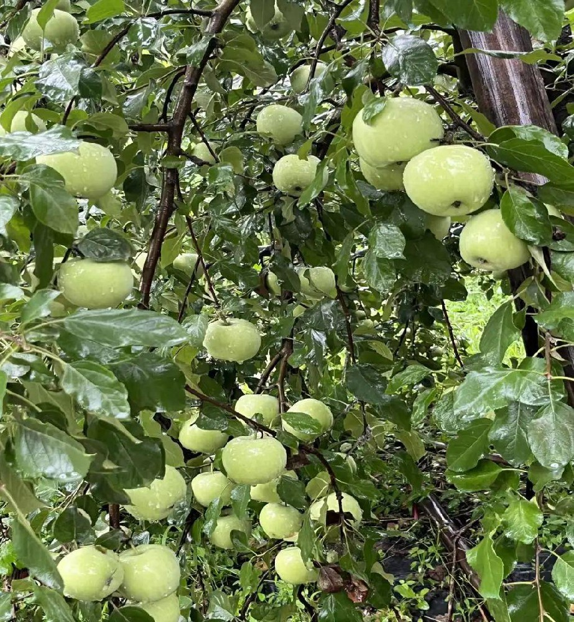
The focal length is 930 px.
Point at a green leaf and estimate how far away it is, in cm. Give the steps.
Position in the image: (125, 327)
Opposite edges: (61, 322), (186, 333)
Span in pixels = √((186 − 61)² + (333 − 322)²) = 125 px
Physical span ≈ 9.2 cm
Distance = focal length × physical span ÷ span in pixels = 930 × 9.2 ÷ 125 = 68.4 cm
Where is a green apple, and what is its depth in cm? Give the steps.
Position in the image: (449, 180)
Opposite edges: (403, 182), (494, 178)
Span in pixels = √((494 − 403)² + (182 − 178)²) = 91 px
Physical span ≈ 7.3 cm
Distance = focal length × physical span ÷ span in pixels = 930 × 7.3 ÷ 91 = 74.6 cm
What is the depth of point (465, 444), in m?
0.793
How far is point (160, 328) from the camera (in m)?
0.687
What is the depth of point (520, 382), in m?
0.711
